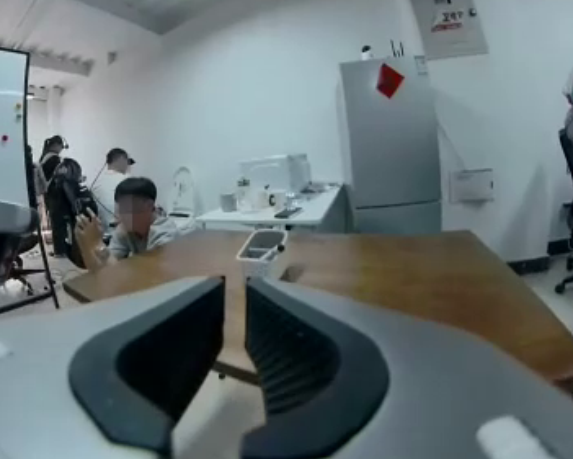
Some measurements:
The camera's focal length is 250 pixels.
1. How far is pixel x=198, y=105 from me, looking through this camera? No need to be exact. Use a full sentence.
Measured from the camera, pixel x=198, y=105 is 2.2 meters away.
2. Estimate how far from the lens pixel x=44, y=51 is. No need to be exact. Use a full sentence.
The z-distance from the camera to pixel x=44, y=51 is 1.8 meters.
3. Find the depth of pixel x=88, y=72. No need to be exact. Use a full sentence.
From where the picture was taken, pixel x=88, y=72 is about 2.7 meters away.
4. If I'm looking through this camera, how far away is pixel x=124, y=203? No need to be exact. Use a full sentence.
The distance from the camera to pixel x=124, y=203 is 1.1 meters.
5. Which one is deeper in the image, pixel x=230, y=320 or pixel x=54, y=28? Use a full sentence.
As for pixel x=54, y=28 and pixel x=230, y=320, the farther away is pixel x=54, y=28.
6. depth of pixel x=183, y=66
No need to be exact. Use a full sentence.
The estimated depth of pixel x=183, y=66 from the camera is 2.1 meters.
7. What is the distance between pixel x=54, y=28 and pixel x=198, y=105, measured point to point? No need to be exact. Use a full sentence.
Measured in 3D, the distance from pixel x=54, y=28 to pixel x=198, y=105 is 2.2 meters.
